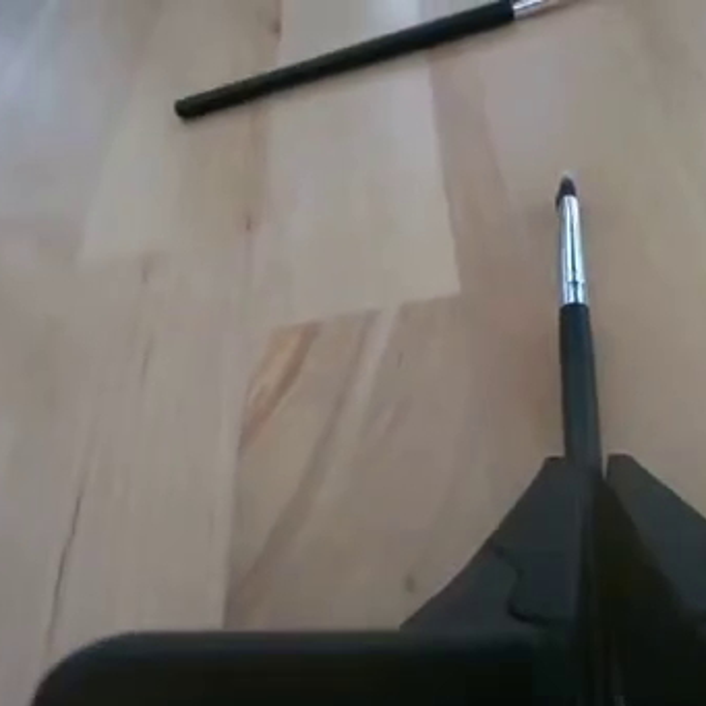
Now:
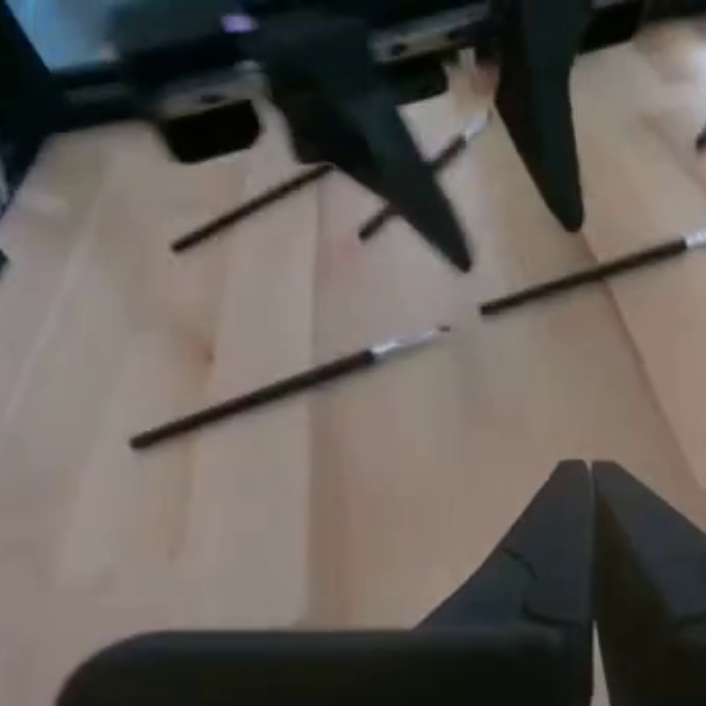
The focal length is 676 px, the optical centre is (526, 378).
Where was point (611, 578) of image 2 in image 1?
on the gripper
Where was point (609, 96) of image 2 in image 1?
out of view
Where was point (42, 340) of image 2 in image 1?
out of view
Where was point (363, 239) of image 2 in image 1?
out of view
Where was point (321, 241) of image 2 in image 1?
out of view
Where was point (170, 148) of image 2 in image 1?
out of view
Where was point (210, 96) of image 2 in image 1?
out of view
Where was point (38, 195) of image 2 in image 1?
out of view
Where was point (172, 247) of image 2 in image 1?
out of view
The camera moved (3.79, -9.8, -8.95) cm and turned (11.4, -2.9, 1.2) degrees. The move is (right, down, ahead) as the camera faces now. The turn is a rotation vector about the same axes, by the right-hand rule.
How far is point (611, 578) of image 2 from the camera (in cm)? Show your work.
Same point in image 1: it moves with the camera, so can't triangulate
Estimated depth ≈ 8.4 cm
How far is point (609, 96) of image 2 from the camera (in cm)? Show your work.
Same point in image 1: out of view, so can't triangulate
Estimated depth ≈ 43.7 cm
